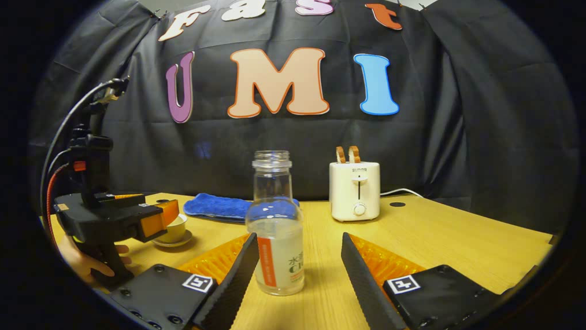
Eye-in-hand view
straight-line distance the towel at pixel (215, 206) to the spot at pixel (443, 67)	1.12 m
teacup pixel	(173, 228)
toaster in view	True
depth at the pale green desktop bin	No pale green desktop bin visible
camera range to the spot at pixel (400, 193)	0.66 m
